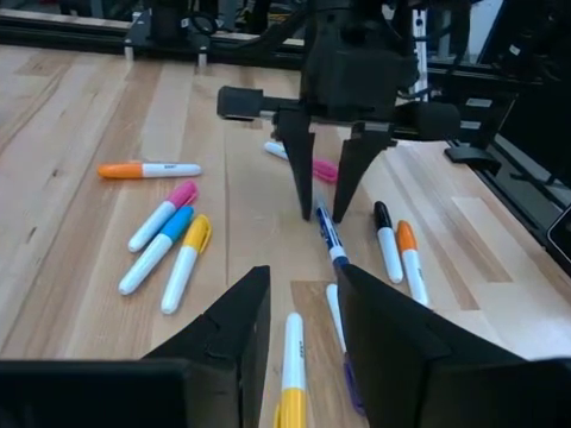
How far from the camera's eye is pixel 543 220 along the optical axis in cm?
37.0

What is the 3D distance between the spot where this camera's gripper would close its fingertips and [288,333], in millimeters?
127

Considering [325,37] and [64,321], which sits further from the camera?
[325,37]

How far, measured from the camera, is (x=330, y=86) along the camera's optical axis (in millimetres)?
248

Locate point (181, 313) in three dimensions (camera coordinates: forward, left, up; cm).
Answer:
(23.3, 6.4, -6.1)

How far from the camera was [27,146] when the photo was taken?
34.6cm

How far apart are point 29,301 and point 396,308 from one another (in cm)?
22.8

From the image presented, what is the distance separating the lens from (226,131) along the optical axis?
0.43 meters

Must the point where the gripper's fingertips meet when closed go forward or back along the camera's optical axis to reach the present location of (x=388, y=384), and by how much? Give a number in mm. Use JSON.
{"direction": "back", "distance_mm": 36}

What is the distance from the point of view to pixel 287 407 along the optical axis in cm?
18.8

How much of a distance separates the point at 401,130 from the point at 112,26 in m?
0.54

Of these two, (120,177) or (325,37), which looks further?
(120,177)

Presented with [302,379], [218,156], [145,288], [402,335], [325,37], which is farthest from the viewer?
[218,156]

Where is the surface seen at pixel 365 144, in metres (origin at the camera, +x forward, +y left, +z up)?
(0.297, -0.061, 0.053)

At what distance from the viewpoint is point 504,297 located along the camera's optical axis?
0.29m

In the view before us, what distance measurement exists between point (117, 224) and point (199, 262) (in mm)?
73

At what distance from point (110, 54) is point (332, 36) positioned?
1.433 ft

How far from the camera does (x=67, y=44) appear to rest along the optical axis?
553mm

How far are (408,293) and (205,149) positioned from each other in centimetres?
23.7

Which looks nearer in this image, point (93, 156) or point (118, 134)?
point (93, 156)

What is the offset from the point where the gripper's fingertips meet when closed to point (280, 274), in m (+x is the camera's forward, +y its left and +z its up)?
(0.161, 0.010, -0.022)

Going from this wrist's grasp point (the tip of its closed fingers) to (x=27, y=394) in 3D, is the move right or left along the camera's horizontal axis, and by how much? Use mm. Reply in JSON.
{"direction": "left", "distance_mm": 30}

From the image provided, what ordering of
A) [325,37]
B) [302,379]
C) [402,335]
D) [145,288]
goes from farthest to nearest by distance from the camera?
[325,37], [145,288], [302,379], [402,335]

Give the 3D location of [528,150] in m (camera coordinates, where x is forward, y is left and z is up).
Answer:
(2.448, -1.520, 0.398)

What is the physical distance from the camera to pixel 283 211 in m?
0.33

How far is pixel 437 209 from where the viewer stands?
364 mm

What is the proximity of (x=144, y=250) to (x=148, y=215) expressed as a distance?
39mm
